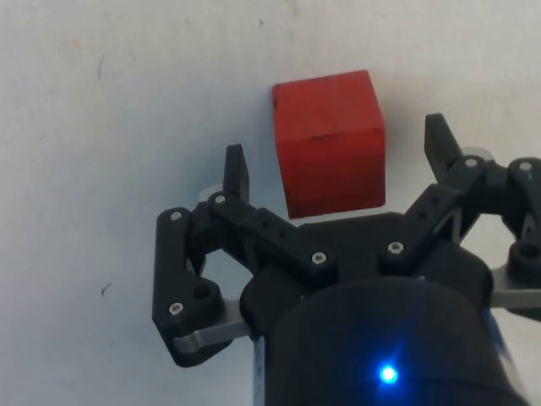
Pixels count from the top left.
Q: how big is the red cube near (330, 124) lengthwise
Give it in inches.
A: 3
